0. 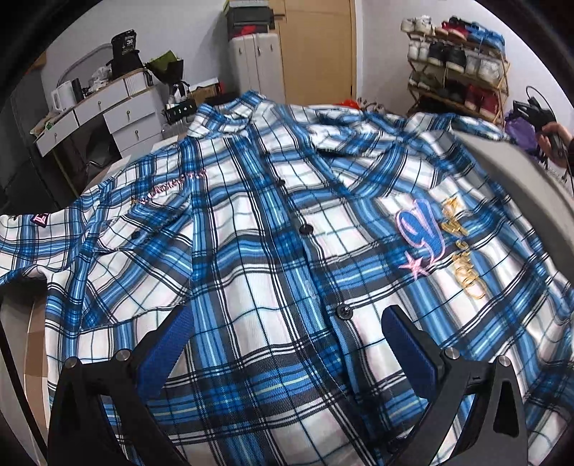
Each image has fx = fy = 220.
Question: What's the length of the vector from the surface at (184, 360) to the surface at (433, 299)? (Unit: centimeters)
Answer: 17.4 centimetres.

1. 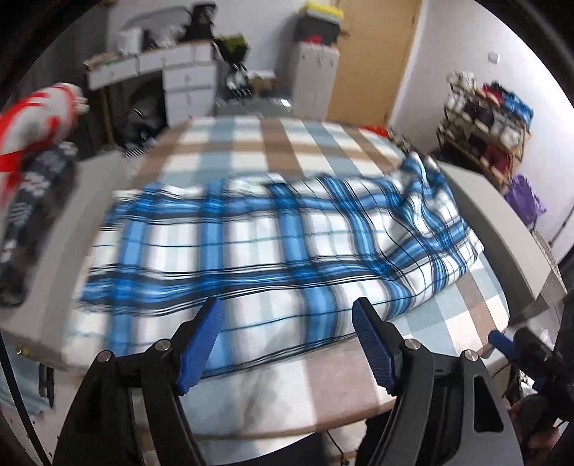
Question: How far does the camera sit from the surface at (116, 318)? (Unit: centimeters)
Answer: 14.7 centimetres.

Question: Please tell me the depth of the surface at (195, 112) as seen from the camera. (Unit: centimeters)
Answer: 122.1 centimetres.

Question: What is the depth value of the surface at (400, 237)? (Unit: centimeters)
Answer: 25.5 centimetres.

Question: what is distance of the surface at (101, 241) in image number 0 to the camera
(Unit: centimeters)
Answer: 18.7 centimetres.

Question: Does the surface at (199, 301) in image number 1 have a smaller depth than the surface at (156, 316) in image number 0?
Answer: No.

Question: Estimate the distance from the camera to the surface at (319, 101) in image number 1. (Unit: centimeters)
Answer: 130.4 centimetres.

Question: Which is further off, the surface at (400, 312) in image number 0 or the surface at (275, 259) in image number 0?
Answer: The surface at (275, 259) in image number 0.

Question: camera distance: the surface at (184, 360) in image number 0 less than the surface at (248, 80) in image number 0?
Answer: Yes.

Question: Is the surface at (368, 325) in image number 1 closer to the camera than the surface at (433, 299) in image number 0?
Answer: Yes.

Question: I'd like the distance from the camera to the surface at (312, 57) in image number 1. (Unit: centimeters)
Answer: 103.1 centimetres.

